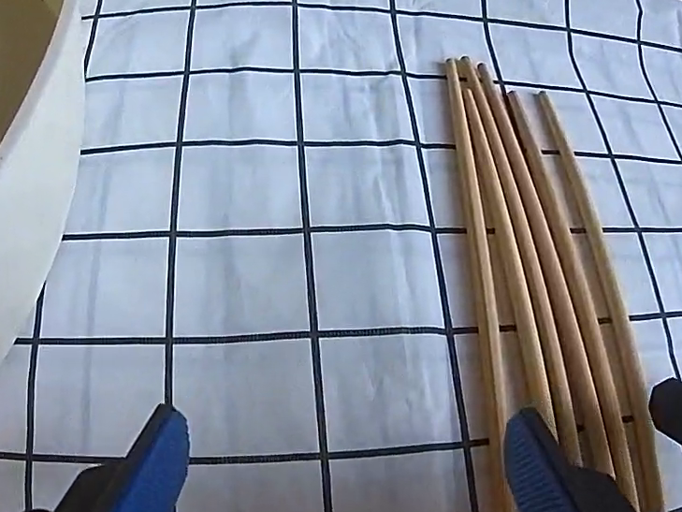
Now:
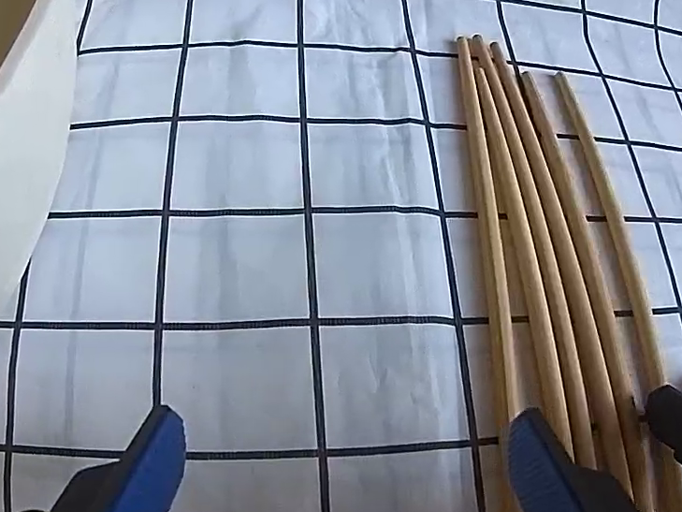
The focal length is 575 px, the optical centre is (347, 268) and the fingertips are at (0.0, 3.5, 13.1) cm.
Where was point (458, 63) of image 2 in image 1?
[447, 84]
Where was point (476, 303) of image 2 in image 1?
[466, 314]
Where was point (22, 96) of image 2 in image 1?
[42, 128]
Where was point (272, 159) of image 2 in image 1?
[271, 181]
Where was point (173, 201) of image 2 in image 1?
[179, 223]
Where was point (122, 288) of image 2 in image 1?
[132, 306]
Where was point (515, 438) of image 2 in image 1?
[511, 438]
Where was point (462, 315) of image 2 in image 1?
[453, 325]
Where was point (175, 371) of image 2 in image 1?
[184, 382]
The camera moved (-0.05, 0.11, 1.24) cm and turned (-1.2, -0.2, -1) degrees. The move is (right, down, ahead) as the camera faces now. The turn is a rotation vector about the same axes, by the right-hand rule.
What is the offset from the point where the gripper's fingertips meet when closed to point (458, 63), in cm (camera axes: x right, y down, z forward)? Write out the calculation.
In image 1: (447, 84)
Lens distortion: too large to triangulate
Estimated depth: about 23.0 cm
Right of the camera: about 4.8 cm
Down from the camera: about -8.7 cm
From the fingertips = (right, down, depth) - fingertips = (4.8, -8.7, 23.0) - (0.0, 3.5, 13.1) = (4.8, -12.2, 9.9) cm
Between the fingers? no
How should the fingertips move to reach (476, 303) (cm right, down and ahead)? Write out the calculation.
In image 1: (466, 314)
Lens distortion: small
With the camera's turn undone = (466, 314) rotated by (1.2, 0.2, 1) degrees = (467, 304)
Parallax in x = 467 - 476 = -9 px, too small to triangulate
Estimated depth: about 18.5 cm
Right of the camera: about 4.3 cm
Down from the camera: about 1.2 cm
From the fingertips = (right, down, depth) - fingertips = (4.3, 1.2, 18.5) - (0.0, 3.5, 13.1) = (4.3, -2.3, 5.4) cm
Between the fingers? no
